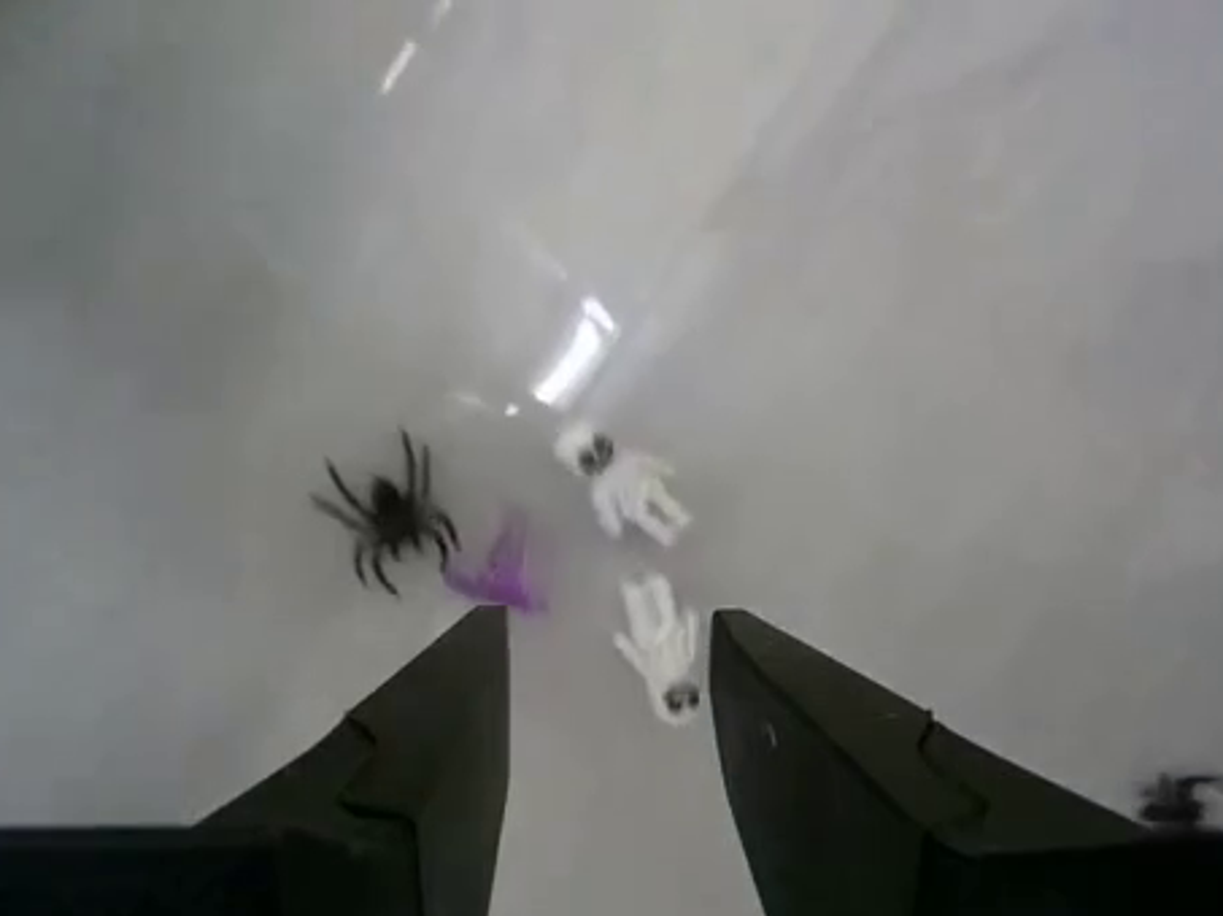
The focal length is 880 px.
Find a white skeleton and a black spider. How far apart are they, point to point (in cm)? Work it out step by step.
White skeleton: at (630, 498), depth ~ 19.5 cm
Black spider: at (403, 517), depth ~ 19.4 cm
Difference across the image ~ 5.0 cm
Depth difference = 19.5 - 19.4 = 0.1 cm
Total distance = sqrt(difference across the image**2 + depth difference**2) = sqrt(5.0**2 + 0.1**2) = 5.0 cm
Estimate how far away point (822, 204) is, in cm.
20.4
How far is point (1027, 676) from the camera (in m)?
0.23
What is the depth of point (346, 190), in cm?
18.3
